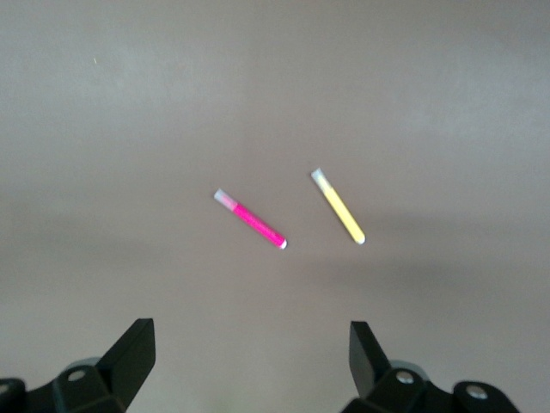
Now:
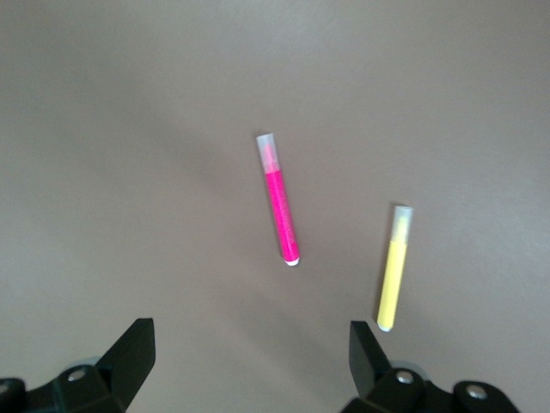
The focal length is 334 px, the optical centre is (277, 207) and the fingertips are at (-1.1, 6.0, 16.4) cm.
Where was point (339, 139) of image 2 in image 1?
[255, 165]
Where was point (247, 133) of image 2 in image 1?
[207, 198]
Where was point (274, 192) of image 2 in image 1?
[244, 216]
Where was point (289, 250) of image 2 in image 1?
[276, 240]
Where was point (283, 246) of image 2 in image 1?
[271, 240]
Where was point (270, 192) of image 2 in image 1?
[242, 218]
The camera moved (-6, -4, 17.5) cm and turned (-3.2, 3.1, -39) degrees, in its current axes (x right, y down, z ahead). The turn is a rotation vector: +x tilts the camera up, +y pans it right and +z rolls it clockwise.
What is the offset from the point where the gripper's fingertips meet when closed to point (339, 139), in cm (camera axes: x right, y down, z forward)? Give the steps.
Same point in image 1: (255, 165)
Lens distortion: small
Corrected for the turn = (255, 165) rotated by (3.2, -3.1, 39) degrees = (276, 137)
Disparity in x = 276 - 339 = -63 px
Pixels from centre = 276 - 277 = -1 px
Depth = (focal length · move right - pixels from centre · move ahead) / disparity = (334 · (-6) - (-1) · 17.5) / (-63) = (-2004 - (-17.5)) / (-63) = -1986.5 / (-63) = 31.5 cm
Right of the camera = (x - centre x) · depth / focal length = (339 - 277) · 31.5 / 334 = 5.8 cm
Down from the camera = (y - centre y) · depth / focal length = (139 - 207) · 31.5 / 334 = -6.4 cm
Offset = (right, down, depth) - fingertips = (5.8, -6.4, 31.5) - (-1.1, 6.0, 16.4) = (6.9, -12.4, 15.1) cm
If I closed now, would that point be between the fingertips? no
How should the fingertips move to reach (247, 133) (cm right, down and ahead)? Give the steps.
Same point in image 1: (207, 198)
Lens distortion: small
Corrected for the turn = (207, 198) rotated by (3.2, -3.1, 39) degrees = (217, 132)
Disparity in x = 217 - 247 = -30 px
Pixels from centre = 217 - 277 = -60 px
Depth = (focal length · move right - pixels from centre · move ahead) / disparity = (334 · (-6) - (-60) · 17.5) / (-30) = (-2004 - (-1050)) / (-30) = -954 / (-30) = 31.8 cm
Right of the camera = (x - centre x) · depth / focal length = (247 - 277) · 31.8 / 334 = -2.9 cm
Down from the camera = (y - centre y) · depth / focal length = (133 - 207) · 31.8 / 334 = -7.0 cm
Offset = (right, down, depth) - fingertips = (-2.9, -7.0, 31.8) - (-1.1, 6.0, 16.4) = (-1.8, -13.0, 15.4) cm
If I closed now, would that point be between the fingertips? no
